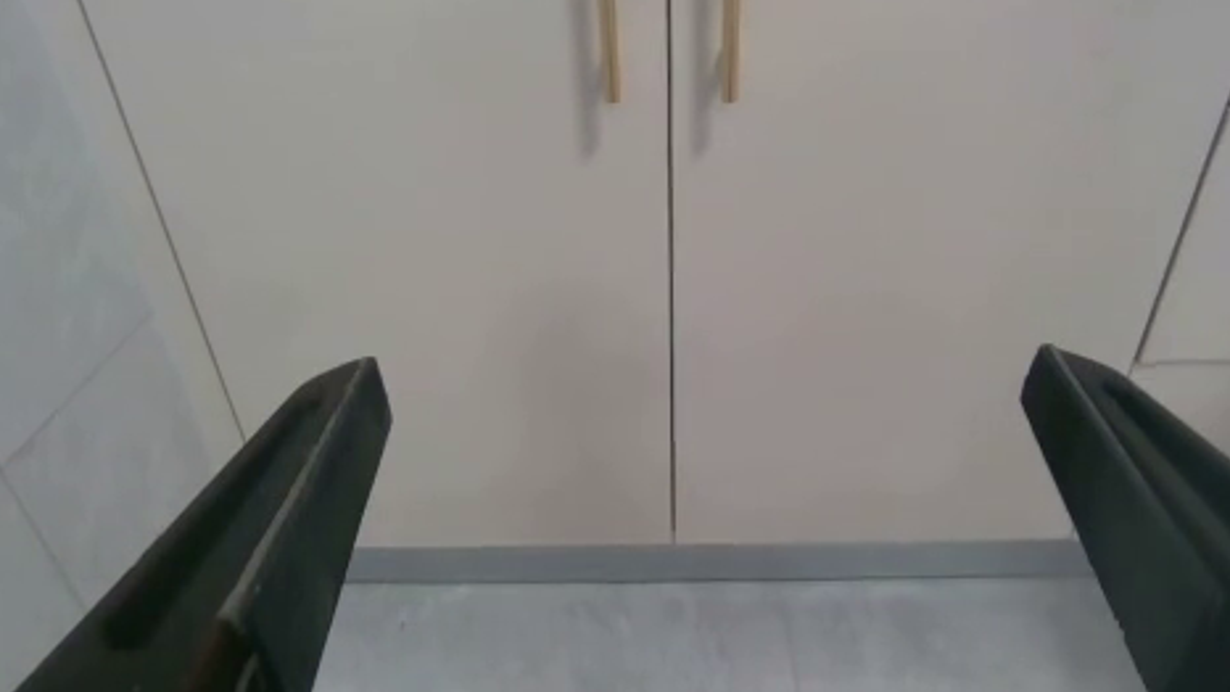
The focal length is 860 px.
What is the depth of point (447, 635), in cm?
89.8
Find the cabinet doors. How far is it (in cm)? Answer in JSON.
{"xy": [864, 225], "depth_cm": 63.3}
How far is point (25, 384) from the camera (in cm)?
54.5
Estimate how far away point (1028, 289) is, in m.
0.66
